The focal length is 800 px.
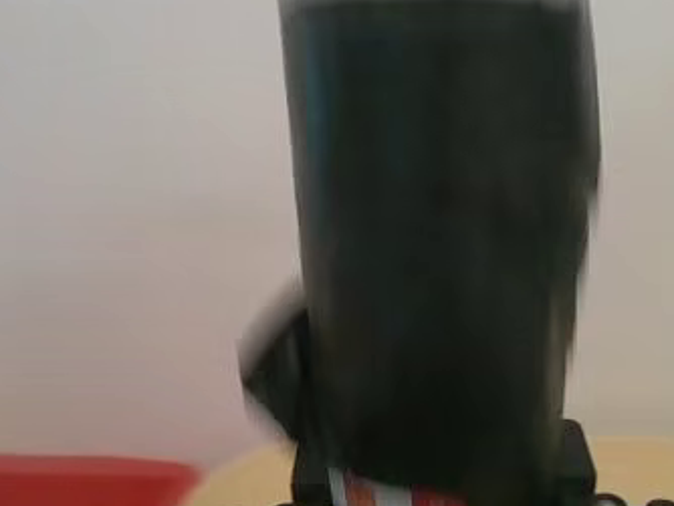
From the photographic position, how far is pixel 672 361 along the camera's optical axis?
36.4 centimetres

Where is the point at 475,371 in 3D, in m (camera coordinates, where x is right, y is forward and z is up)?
(0.022, 0.123, -0.019)

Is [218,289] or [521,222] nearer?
[521,222]

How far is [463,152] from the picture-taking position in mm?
110

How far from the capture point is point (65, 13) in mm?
404

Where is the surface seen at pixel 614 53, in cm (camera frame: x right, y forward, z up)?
(11.6, 32.3, 8.3)

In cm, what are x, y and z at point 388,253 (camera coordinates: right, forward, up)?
(0.8, 11.8, 0.0)

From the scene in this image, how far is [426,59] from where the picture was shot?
10.6 cm

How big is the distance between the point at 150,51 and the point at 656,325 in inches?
10.88

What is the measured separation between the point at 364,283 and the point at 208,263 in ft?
1.038

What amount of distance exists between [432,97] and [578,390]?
312 mm

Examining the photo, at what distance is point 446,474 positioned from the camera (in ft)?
0.432

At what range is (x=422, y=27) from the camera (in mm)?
105

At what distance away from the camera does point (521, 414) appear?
130mm

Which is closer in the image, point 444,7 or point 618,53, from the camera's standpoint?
point 444,7

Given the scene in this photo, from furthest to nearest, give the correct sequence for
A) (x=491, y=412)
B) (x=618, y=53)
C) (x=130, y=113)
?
1. (x=130, y=113)
2. (x=618, y=53)
3. (x=491, y=412)

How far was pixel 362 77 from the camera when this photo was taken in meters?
0.110

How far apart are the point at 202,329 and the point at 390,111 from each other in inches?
13.82

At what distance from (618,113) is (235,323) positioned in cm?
22.7

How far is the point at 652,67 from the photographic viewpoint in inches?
12.59

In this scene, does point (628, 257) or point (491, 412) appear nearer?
point (491, 412)

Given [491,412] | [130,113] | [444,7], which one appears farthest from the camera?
[130,113]

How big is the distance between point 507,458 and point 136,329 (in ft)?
1.168
